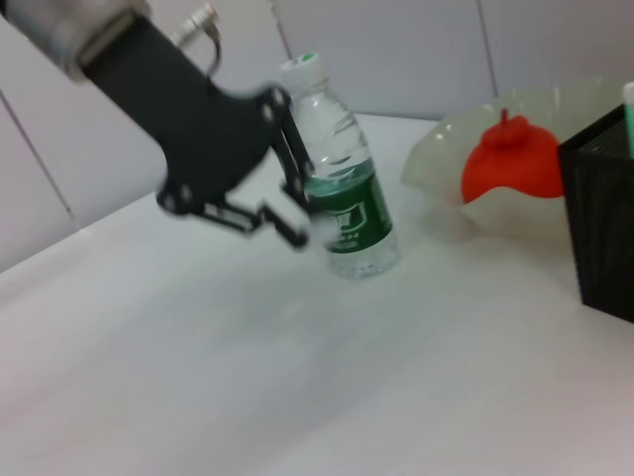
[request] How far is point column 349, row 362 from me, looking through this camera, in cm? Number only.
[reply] 40.8
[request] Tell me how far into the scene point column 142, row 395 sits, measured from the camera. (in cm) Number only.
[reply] 45.7
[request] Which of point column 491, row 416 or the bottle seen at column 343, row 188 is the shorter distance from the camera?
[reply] point column 491, row 416
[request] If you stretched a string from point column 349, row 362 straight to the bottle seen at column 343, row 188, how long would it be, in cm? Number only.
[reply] 12.9
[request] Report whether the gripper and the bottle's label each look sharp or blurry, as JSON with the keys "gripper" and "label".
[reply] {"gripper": "blurry", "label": "sharp"}
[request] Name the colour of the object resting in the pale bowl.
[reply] The object in the pale bowl is red.
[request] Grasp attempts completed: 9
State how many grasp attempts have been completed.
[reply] 9 grasp attempts have been completed.
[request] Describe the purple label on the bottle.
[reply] The label is green, not purple.
